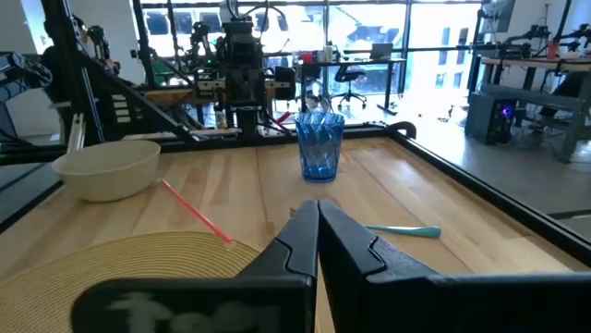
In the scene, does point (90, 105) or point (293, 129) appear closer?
point (90, 105)

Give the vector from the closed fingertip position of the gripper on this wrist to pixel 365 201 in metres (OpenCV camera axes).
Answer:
(0.103, 0.040, 0.374)

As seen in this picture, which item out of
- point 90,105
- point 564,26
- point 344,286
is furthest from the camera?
point 564,26

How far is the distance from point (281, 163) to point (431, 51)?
4.640m

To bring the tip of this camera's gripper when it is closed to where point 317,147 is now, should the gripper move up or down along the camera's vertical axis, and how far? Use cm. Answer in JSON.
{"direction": "up", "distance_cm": 4.8}

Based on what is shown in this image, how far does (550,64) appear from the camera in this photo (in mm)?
2632

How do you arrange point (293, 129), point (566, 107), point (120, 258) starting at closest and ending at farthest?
1. point (120, 258)
2. point (293, 129)
3. point (566, 107)

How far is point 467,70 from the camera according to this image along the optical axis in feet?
14.961

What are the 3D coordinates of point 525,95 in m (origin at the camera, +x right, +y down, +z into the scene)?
(2.324, -0.689, 2.985)

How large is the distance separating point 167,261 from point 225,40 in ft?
1.382

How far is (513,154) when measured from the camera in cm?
294.6

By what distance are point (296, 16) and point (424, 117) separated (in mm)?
2328

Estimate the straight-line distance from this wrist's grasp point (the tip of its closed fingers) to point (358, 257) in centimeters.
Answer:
4.3

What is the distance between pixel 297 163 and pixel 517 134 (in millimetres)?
3584

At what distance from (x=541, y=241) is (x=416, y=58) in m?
4.713

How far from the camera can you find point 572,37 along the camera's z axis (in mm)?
2953

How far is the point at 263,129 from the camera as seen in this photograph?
31.34 inches

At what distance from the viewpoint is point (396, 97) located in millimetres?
4717

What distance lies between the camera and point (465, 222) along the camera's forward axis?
41.9 cm

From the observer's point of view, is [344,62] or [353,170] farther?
[344,62]

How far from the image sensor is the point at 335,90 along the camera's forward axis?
456.2 cm

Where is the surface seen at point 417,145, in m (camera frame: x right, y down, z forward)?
(0.282, -0.043, 0.685)

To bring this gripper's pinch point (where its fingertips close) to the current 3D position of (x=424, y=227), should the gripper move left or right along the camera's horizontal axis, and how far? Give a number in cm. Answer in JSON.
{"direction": "right", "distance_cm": 16.8}

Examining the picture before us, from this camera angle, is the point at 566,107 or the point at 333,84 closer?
the point at 566,107

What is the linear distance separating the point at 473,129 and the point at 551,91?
0.767 metres

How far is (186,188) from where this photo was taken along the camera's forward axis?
0.543 m

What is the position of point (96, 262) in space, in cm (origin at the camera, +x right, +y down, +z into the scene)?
(-23.9, 11.8, 36.0)
